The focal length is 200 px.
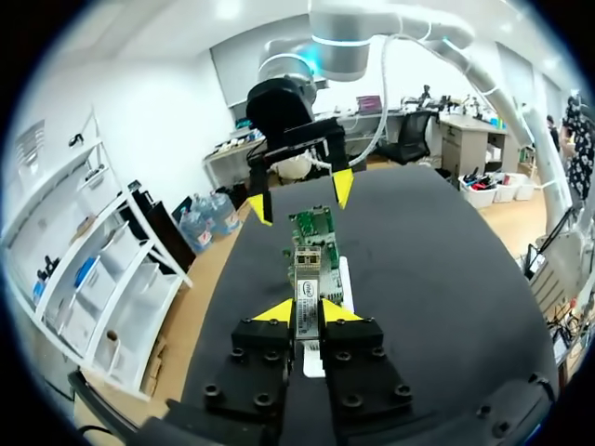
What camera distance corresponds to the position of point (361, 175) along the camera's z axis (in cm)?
68.7

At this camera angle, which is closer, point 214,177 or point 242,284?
point 242,284

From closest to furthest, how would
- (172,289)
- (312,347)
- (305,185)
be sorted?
(312,347)
(305,185)
(172,289)

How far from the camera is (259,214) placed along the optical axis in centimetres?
22.9

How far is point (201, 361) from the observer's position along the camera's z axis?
25.8 cm

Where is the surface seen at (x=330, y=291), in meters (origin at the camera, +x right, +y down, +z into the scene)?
(0.034, 0.091, 0.268)

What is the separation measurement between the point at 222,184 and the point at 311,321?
3.160 metres

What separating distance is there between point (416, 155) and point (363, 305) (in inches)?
74.02

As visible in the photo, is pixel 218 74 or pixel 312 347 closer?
pixel 312 347

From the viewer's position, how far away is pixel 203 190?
2.442 metres

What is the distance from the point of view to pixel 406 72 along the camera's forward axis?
1.893 m

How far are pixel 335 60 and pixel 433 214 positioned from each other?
417 millimetres

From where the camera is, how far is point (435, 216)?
0.420m

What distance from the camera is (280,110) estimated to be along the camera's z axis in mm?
195

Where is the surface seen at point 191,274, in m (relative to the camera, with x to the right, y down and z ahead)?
(-1.107, 0.453, 1.603)

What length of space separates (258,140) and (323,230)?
2386mm

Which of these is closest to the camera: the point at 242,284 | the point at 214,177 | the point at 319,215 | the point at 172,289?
the point at 319,215

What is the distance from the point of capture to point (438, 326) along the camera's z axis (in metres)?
0.226

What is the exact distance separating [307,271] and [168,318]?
1.749 meters

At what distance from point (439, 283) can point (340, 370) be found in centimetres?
32.5

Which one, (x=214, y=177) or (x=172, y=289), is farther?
(x=214, y=177)

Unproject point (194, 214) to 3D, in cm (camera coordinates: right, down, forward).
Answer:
(-114.2, -13.4, 176.5)

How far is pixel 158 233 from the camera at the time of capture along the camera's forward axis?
1.376 m
